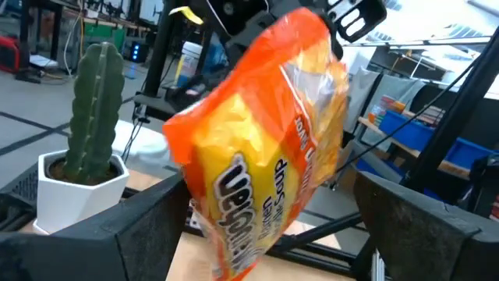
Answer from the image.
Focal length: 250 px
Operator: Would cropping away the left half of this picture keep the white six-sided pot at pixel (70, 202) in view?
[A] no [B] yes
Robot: [A] no
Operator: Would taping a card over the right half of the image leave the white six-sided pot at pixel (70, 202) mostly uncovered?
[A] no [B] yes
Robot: [B] yes
